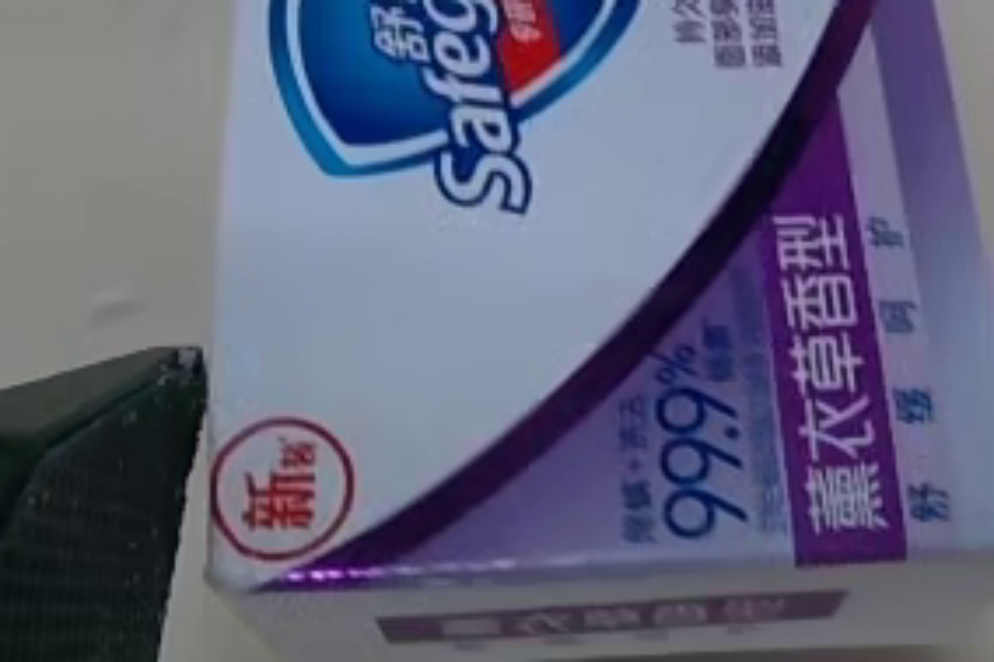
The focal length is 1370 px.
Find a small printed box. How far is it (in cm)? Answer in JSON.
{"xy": [614, 348], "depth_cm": 10.0}
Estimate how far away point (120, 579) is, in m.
0.089
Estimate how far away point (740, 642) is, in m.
0.111
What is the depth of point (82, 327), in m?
0.133
